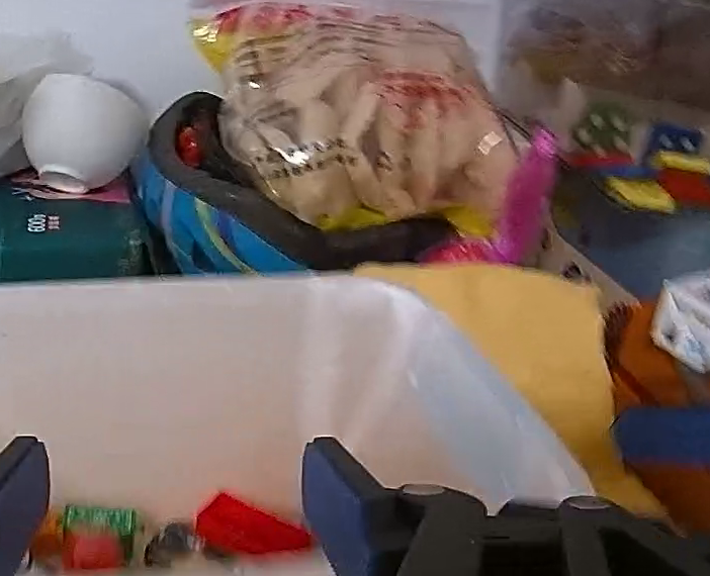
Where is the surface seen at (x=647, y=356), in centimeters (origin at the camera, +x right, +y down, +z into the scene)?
(20.4, 4.6, 49.1)

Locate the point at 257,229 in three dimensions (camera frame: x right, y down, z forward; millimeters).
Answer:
(-65, -39, 502)

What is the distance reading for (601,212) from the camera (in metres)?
0.641

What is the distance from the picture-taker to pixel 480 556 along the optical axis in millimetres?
88

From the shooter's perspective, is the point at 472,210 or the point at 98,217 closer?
the point at 98,217

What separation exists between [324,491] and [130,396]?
23.9 cm

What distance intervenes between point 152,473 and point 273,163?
235mm

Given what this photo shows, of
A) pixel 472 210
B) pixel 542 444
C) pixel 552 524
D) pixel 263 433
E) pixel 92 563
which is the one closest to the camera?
pixel 552 524

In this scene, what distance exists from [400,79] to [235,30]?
0.523 feet

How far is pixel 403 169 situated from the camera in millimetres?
530

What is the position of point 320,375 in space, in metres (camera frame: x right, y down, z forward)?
(-0.017, 0.043, 0.371)

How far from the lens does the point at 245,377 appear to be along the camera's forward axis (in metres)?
0.358

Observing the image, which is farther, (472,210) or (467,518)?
(472,210)

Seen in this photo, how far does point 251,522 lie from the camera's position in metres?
0.365

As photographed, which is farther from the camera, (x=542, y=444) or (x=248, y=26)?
(x=248, y=26)

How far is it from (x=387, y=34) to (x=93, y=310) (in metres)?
0.373

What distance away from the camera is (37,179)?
0.555 meters

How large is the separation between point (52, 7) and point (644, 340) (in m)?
0.529

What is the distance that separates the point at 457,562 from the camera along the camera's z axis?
8.6 cm

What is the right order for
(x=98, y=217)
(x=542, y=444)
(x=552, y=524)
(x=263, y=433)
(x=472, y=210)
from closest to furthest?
(x=552, y=524)
(x=542, y=444)
(x=263, y=433)
(x=98, y=217)
(x=472, y=210)

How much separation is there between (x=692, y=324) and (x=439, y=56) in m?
0.285

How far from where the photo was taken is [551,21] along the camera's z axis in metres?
0.595

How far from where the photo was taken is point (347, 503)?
11.2 cm
